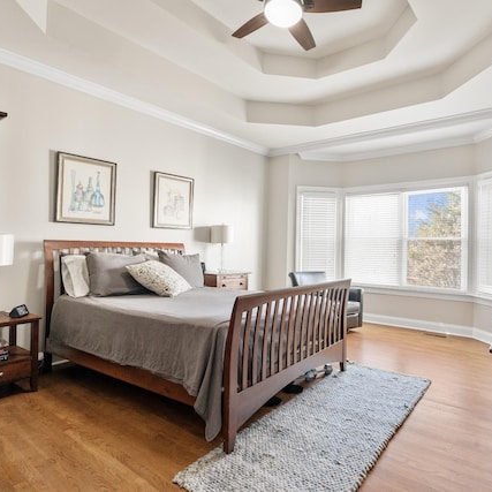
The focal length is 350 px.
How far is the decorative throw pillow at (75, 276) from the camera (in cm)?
319.5
